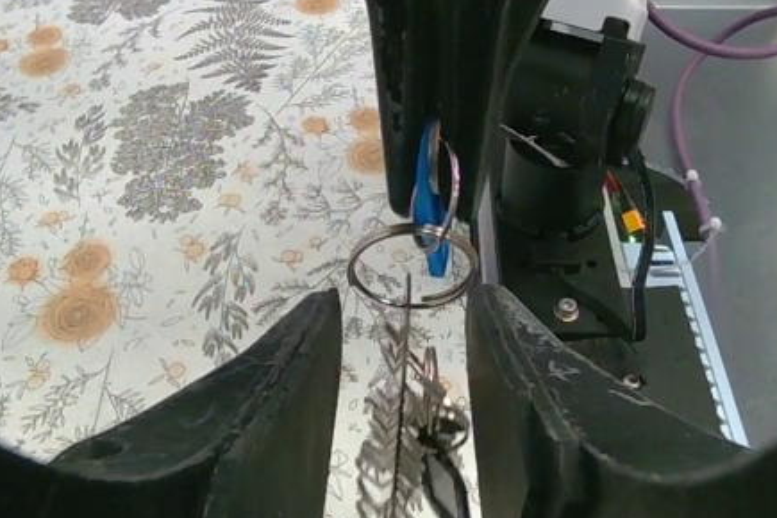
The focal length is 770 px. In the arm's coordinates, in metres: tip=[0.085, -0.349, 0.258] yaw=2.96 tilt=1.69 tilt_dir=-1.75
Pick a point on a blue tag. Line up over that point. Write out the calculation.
Blue tag: at (426, 206)
Going straight down, the gripper lands at: (399, 301)
Gap right in the image ~ 0.006 m
Gap up in the image ~ -0.003 m
Image right, in the arm's axes = (cos(yaw), sin(yaw)) = (cos(2.96), sin(2.96)) = (-0.984, 0.181)
Image up, in the arm's axes = (-sin(yaw), cos(yaw)) = (-0.181, -0.984)
Move = gap right * image right + gap up * image up = 0.006 * (-0.984, 0.181) + (-0.003) * (-0.181, -0.984) = (-0.005, 0.004) m
Goal = tip + move = (0.085, -0.349) + (-0.005, 0.004) = (0.080, -0.345) m
Length of the move = sqrt((-0.005)**2 + 0.004**2) = 0.006 m
Lined up to begin with (within 0.02 m)? 0.006 < 0.02, so yes
